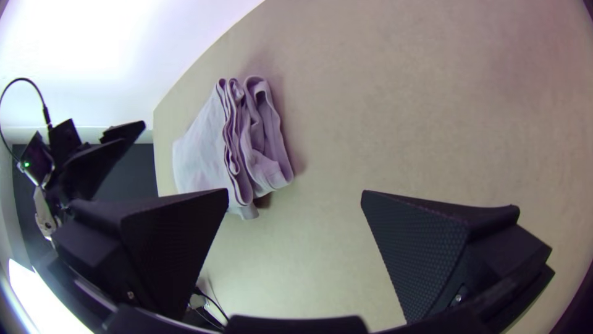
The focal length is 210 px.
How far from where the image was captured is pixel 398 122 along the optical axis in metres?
0.179

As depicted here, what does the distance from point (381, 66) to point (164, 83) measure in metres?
0.627

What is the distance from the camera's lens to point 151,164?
4.902 ft

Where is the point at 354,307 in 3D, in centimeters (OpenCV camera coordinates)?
(7.4, 20.8, 19.8)

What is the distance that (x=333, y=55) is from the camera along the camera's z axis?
0.722ft

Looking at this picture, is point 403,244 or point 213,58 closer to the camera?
point 403,244

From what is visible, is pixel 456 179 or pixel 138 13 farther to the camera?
pixel 138 13

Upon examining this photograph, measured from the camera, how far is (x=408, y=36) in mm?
166

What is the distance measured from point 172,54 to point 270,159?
0.395 m

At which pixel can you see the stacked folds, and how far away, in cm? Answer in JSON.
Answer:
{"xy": [231, 149], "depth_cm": 25.8}

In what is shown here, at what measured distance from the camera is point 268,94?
26.8 cm

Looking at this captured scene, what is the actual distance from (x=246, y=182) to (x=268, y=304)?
25.1 centimetres

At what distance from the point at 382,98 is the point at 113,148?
29.8 cm

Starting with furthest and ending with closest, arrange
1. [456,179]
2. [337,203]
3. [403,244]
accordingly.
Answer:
[337,203], [456,179], [403,244]

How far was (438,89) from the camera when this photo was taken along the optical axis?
153mm

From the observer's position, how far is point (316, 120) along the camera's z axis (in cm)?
23.7

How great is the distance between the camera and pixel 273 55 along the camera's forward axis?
28.0 centimetres

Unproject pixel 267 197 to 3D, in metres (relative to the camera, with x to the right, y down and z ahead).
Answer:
(-0.039, 0.079, 0.289)
